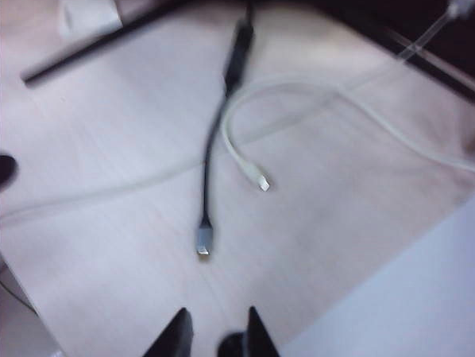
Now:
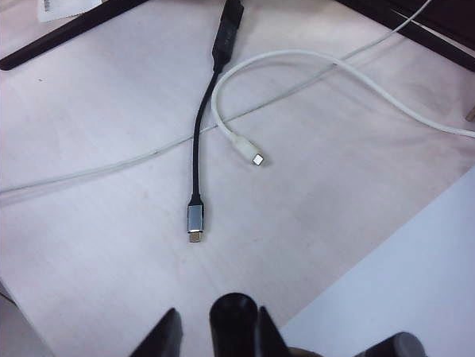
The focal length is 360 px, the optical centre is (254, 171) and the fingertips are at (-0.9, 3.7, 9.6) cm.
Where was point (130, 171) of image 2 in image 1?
[145, 190]
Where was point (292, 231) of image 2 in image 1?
[294, 255]
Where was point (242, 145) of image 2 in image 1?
[250, 170]
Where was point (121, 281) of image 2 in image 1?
[132, 295]
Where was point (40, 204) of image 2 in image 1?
[60, 220]
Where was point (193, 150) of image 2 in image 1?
[204, 174]
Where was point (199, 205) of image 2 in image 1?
[208, 227]
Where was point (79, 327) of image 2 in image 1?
[91, 334]
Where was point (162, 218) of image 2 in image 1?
[172, 237]
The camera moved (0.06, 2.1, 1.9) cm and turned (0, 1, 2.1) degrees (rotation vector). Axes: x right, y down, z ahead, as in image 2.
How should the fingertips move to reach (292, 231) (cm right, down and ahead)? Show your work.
In image 1: (294, 255)
Lens distortion: small
Without the rotation = (294, 255) rotated by (0, -1, -2.1) degrees = (291, 253)
Shift in y = 253 − 231 = 22 px
Pixels from centre = 253 − 171 = 82 px
Depth = (focal length × move down − pixels from centre × move ahead) ÷ shift = (360 × 2.1 − 82 × 1.9) ÷ 22 = (756 − 155.8) ÷ 22 = 600.2 ÷ 22 = 27.3 cm
Right of the camera = (x − centre x) × depth ÷ focal length = (292 − 254) × 27.3 ÷ 360 = 2.9 cm
Down from the camera = (y − centre y) × depth ÷ focal length = (231 − 171) × 27.3 ÷ 360 = 4.5 cm
Offset = (right, down, depth) − fingertips = (2.9, 4.5, 27.3) − (-0.9, 3.7, 9.6) = (3.8, 0.8, 17.7) cm
Would closing now pinch that exact spot? no
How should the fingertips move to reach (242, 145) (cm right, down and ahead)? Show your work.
In image 1: (250, 170)
Lens distortion: small
Without the rotation = (250, 170) rotated by (0, -1, -2.1) degrees = (244, 170)
Shift in y = 170 − 145 = 25 px
Pixels from centre = 170 − 171 = -1 px
Depth = (focal length × move down − pixels from centre × move ahead) ÷ shift = (360 × 2.1 − (-1) × 1.9) ÷ 25 = (756 − (-1.9)) ÷ 25 = 757.9 ÷ 25 = 30.3 cm
Right of the camera = (x − centre x) × depth ÷ focal length = (242 − 254) × 30.3 ÷ 360 = -1.0 cm
Down from the camera = (y − centre y) × depth ÷ focal length = (145 − 171) × 30.3 ÷ 360 = -2.2 cm
Offset = (right, down, depth) − fingertips = (-1.0, -2.2, 30.3) − (-0.9, 3.7, 9.6) = (-0.1, -5.9, 20.7) cm
Would closing now pinch that exact spot? no
